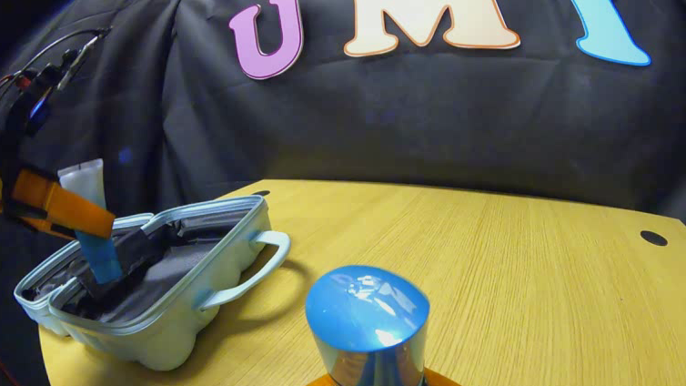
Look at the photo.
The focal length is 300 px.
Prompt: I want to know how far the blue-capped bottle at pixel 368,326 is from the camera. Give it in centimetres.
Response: 7 centimetres

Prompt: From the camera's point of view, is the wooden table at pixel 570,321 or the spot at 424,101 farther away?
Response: the spot at 424,101

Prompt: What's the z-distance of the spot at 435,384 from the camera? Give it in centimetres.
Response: 9 centimetres

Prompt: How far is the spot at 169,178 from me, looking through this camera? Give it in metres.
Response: 1.02 metres

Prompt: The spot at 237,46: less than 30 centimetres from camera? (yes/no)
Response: no

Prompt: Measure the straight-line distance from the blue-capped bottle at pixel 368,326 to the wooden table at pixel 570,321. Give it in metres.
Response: 0.25 metres

